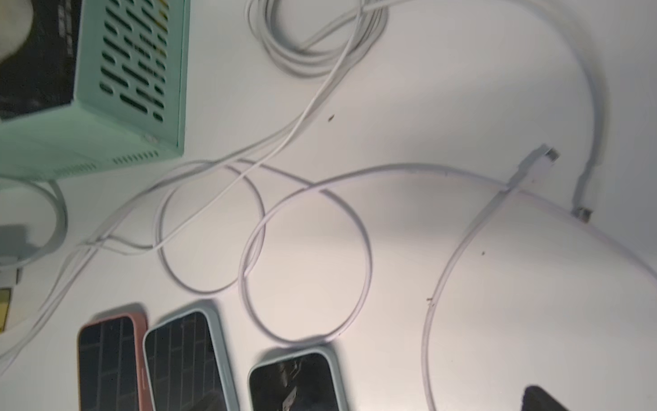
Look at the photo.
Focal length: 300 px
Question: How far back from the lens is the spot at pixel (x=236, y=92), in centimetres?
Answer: ~31.1 centimetres

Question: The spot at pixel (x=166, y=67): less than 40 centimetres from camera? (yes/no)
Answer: Yes

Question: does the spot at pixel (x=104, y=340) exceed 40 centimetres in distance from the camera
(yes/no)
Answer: No

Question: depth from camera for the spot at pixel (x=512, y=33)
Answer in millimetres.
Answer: ~225 millimetres

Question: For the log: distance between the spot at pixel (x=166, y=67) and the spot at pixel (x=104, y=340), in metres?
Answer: ~0.246 metres

